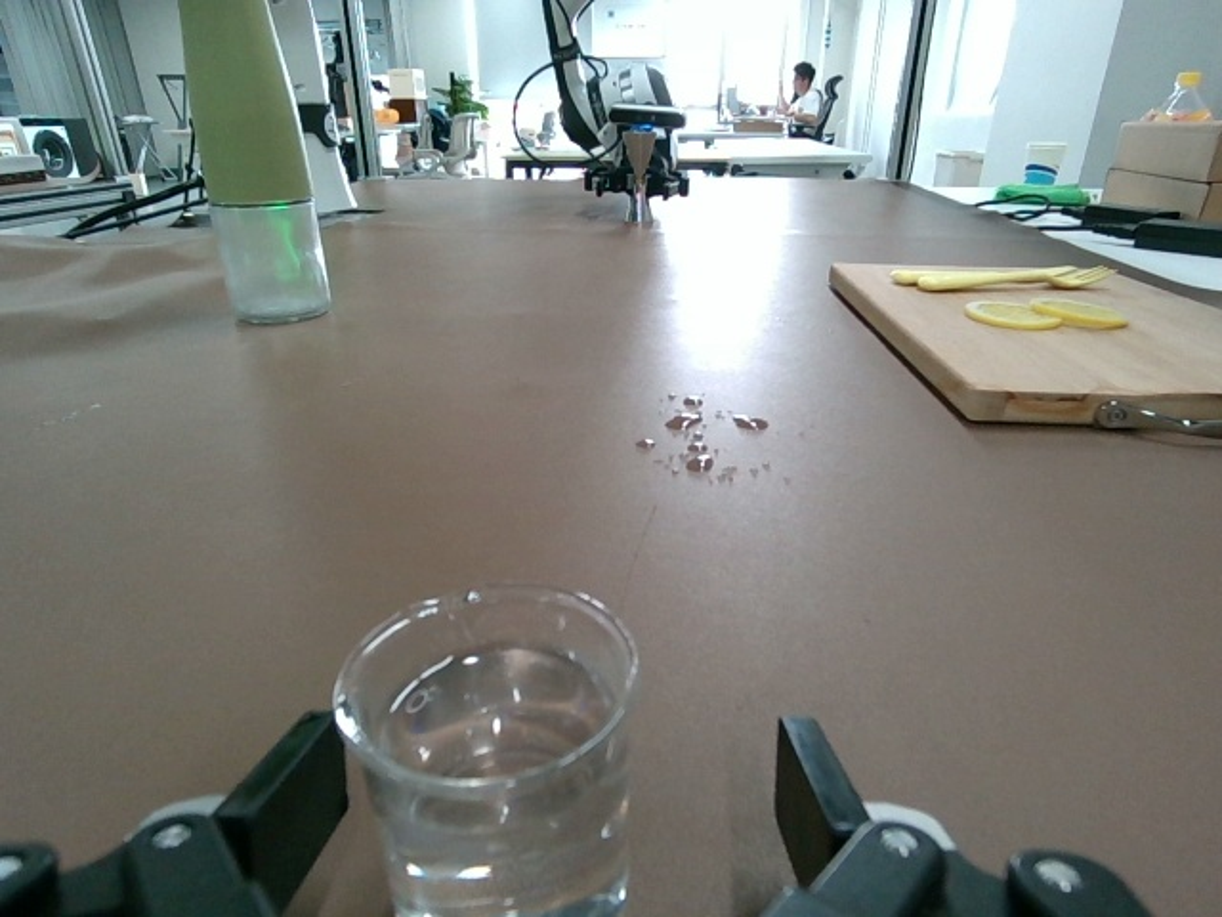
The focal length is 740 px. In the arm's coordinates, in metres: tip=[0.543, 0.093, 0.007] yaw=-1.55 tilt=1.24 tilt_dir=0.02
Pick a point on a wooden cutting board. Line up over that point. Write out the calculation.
Wooden cutting board: at (1159, 363)
Where the gripper would land: (568, 758)
Error right in the image ≈ 0.311 m
Error up in the image ≈ 0.257 m
Image right, in the arm's axes = (cos(yaw), sin(yaw)) = (cos(-1.55), sin(-1.55)) = (0.021, -1.000)
Image up, in the arm's axes = (-sin(yaw), cos(yaw)) = (1.000, 0.021)
Move = error right · image right + error up · image up = 0.311 · (0.021, -1.000) + 0.257 · (1.000, 0.021) = (0.264, -0.306) m
New position = tip + move = (0.543, 0.093) + (0.264, -0.306) = (0.807, -0.213) m
Distance to move = √(0.264² + (-0.306)²) = 0.404 m
Lined up already (within 0.02 m)? 0.404 ≥ 0.02, so no
